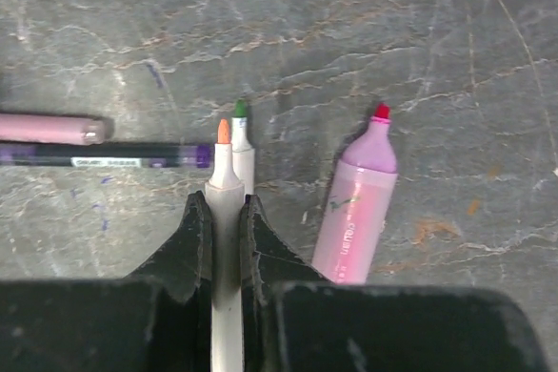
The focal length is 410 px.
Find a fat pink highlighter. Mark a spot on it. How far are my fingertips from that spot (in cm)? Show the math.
Where the fingertips would meet: pixel (229, 203), depth ≈ 15.0 cm
Fat pink highlighter: pixel (363, 183), depth ≈ 16.0 cm
Ahead = object depth - fingertip depth = 16.0 - 15.0 = 1.0 cm
Right of the fingertips ≈ 5.2 cm
Down from the fingertips ≈ -0.6 cm
Total distance = √(ahead² + right² + down²) = √(1.0² + 5.2² + (-0.6)²) = 5.3 cm
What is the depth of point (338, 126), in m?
0.170
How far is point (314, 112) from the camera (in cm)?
17.0
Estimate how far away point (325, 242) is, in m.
0.172
